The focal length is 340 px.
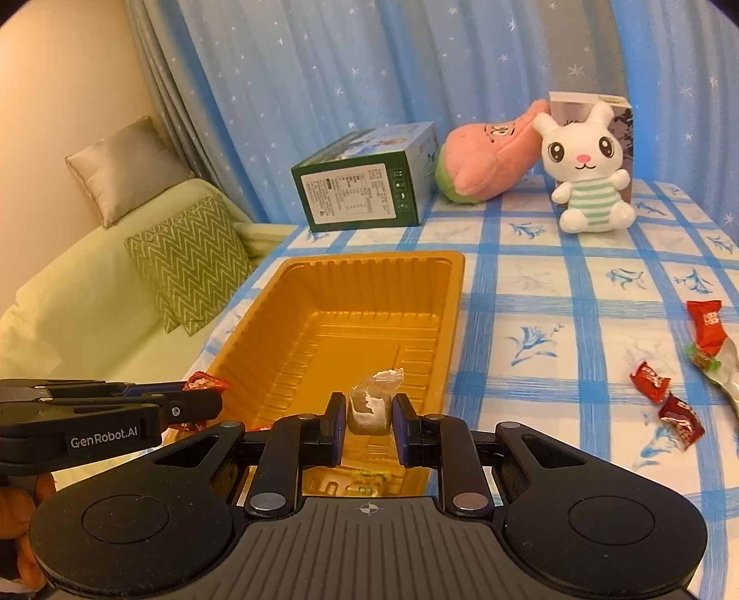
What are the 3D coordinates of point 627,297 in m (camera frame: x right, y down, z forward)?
(0.294, -0.025, 0.311)

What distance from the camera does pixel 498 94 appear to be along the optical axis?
0.629 meters

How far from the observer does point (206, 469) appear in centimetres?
6.5

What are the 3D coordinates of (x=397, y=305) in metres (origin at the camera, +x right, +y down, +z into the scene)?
(0.034, -0.016, 0.390)

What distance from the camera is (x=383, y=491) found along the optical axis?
0.236 meters

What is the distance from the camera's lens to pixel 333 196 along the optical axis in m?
0.552

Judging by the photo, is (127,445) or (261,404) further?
(261,404)

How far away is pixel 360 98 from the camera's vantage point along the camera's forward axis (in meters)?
0.773

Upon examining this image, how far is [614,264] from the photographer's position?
0.355 meters

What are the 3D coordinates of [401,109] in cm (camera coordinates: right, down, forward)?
(8.5, -53.4, 76.1)

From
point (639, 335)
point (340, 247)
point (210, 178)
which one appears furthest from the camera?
point (210, 178)

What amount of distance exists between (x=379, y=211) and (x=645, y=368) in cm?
44.4

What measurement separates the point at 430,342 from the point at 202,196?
1.240 meters

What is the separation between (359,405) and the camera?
0.137 metres

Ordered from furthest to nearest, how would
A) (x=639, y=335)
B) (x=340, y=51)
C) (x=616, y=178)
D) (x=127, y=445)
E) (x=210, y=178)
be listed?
(x=210, y=178) > (x=340, y=51) > (x=616, y=178) > (x=639, y=335) > (x=127, y=445)

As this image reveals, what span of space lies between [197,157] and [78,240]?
0.627 metres

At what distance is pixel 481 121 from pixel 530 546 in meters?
0.853

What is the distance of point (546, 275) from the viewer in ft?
1.232

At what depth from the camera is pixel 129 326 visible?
106.5 cm

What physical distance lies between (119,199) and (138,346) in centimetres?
57.1

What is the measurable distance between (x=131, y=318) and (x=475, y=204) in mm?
1197

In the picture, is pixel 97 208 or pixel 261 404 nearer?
pixel 261 404
